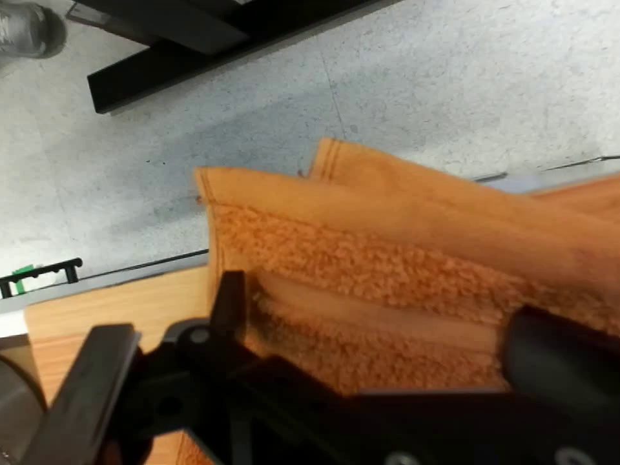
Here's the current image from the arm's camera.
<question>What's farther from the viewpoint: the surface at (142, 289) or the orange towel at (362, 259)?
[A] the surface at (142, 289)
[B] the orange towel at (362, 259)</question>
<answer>[A]</answer>
